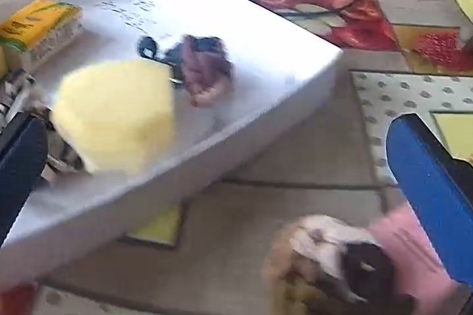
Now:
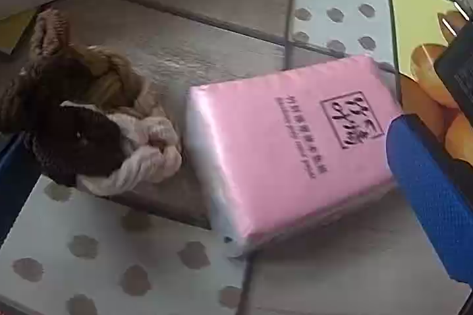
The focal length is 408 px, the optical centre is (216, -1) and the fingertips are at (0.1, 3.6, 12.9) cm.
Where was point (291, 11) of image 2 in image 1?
[372, 162]
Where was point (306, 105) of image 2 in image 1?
[414, 232]
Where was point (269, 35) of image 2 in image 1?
[364, 185]
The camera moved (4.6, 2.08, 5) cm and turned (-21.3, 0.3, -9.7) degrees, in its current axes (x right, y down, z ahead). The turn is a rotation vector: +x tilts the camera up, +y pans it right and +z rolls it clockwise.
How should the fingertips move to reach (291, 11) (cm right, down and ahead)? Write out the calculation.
Same point in image 1: (372, 162)
Lens distortion: too large to triangulate
Depth by eye ≈ 18.8 cm
Right of the camera = (x − centre x) × depth / focal length = (291 − 216) × 18.8 / 408 = 3.5 cm
Down from the camera = (y − centre y) × depth / focal length = (11 − (-1)) × 18.8 / 408 = 0.6 cm
Offset = (right, down, depth) − fingertips = (3.5, 0.6, 18.8) − (0.1, 3.6, 12.9) = (3.4, -3.0, 5.9) cm
Between the fingers? no
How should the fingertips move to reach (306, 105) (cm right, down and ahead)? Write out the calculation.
Same point in image 1: (414, 232)
Lens distortion: too large to triangulate
Depth by eye ≈ 11.9 cm
Right of the camera = (x − centre x) × depth / focal length = (306 − 216) × 11.9 / 408 = 2.6 cm
Down from the camera = (y − centre y) × depth / focal length = (105 − (-1)) × 11.9 / 408 = 3.1 cm
Offset = (right, down, depth) − fingertips = (2.6, 3.1, 11.9) − (0.1, 3.6, 12.9) = (2.5, -0.5, -1.0) cm
Between the fingers? maybe
